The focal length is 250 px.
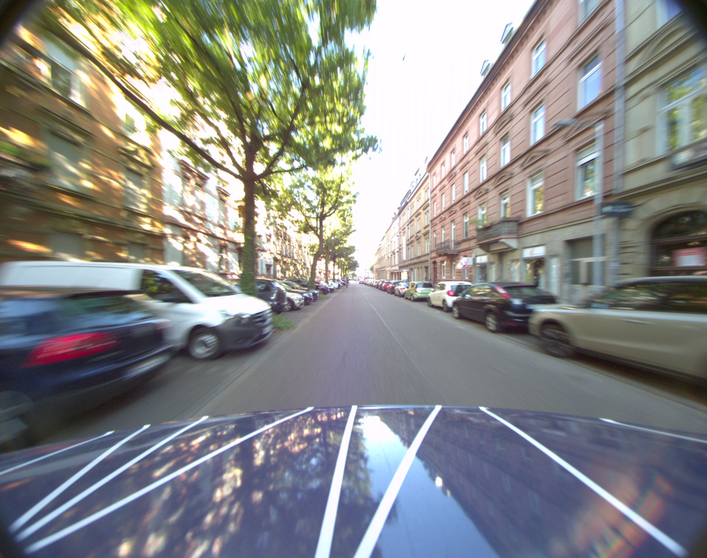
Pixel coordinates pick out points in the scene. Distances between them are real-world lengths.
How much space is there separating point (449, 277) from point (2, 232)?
2636 cm

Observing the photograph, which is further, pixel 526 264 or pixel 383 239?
pixel 383 239

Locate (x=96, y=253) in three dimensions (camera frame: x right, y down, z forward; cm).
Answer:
(-1050, -115, 1009)

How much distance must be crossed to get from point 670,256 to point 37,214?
21.2 metres

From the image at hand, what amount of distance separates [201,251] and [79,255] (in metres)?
7.43

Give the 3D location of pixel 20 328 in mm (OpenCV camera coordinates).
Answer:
(-3042, 428, 2258)

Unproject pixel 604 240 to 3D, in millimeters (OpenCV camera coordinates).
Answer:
(9378, -1554, 9313)

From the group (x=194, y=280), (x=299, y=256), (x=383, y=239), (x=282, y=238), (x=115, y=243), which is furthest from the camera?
(x=383, y=239)

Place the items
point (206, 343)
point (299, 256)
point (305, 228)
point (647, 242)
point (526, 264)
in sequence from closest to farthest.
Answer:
point (206, 343) → point (647, 242) → point (526, 264) → point (305, 228) → point (299, 256)

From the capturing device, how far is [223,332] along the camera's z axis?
15.2ft

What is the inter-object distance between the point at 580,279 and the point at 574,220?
8.31 feet

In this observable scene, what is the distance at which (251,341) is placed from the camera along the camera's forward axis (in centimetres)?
501

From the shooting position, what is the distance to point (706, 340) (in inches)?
116

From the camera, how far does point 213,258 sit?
1844 cm

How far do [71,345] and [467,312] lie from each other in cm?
919

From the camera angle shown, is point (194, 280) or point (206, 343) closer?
point (206, 343)

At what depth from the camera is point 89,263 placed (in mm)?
9732

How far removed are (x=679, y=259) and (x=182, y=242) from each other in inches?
851

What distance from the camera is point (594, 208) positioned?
385 inches

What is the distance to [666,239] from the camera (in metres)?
8.55

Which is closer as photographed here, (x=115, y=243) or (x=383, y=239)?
(x=115, y=243)

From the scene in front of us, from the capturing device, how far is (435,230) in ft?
95.1

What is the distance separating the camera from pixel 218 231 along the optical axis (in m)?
19.1
